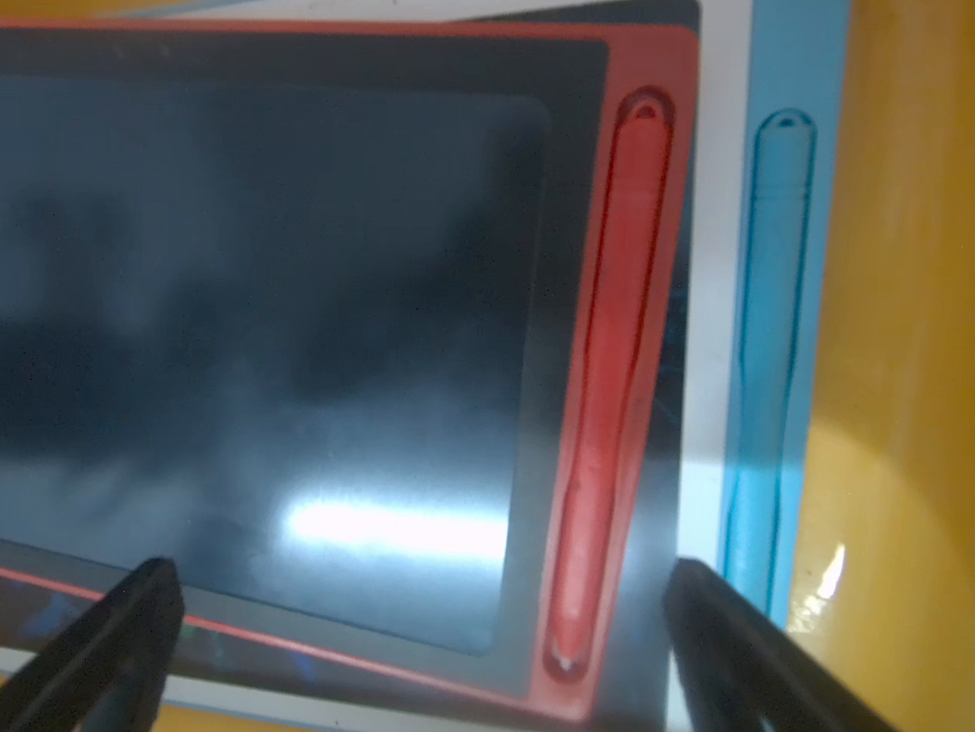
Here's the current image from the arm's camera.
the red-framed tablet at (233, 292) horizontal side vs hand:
left
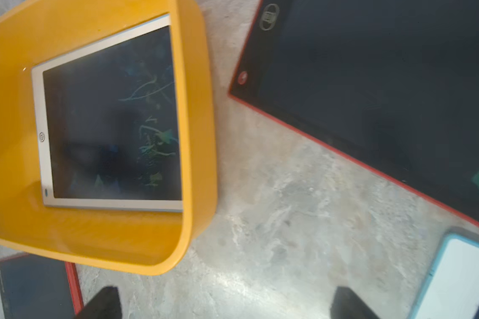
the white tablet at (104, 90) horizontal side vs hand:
left
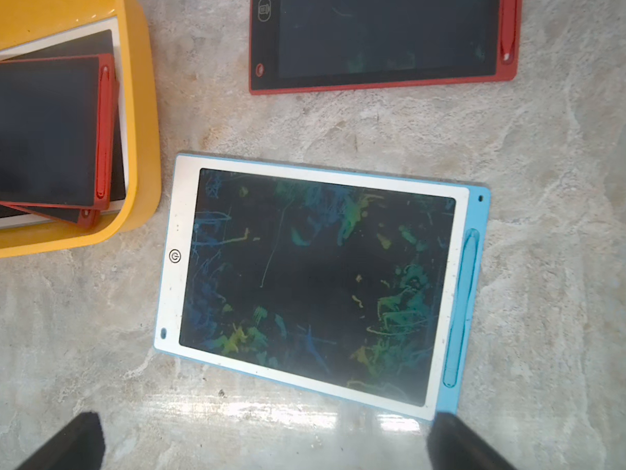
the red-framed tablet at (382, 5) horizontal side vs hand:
right
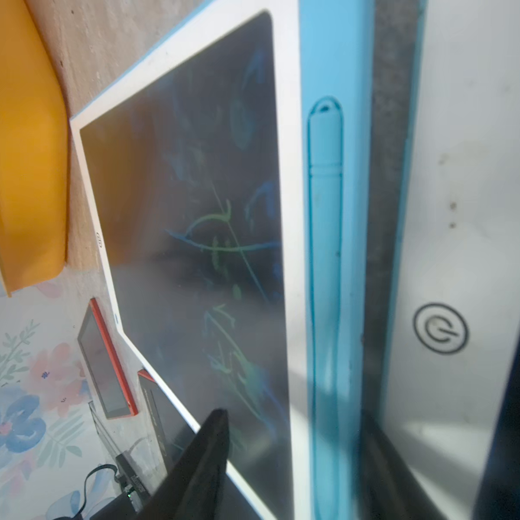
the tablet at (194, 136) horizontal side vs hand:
left
